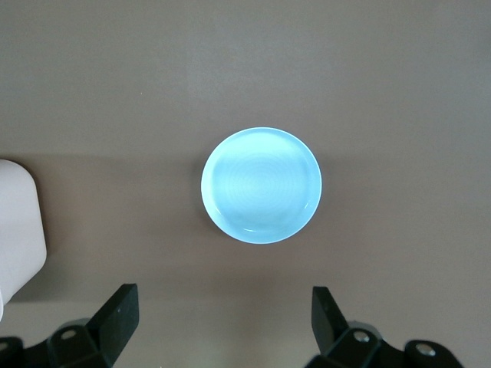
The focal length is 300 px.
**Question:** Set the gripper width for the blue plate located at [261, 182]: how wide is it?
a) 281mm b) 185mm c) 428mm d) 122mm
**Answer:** b

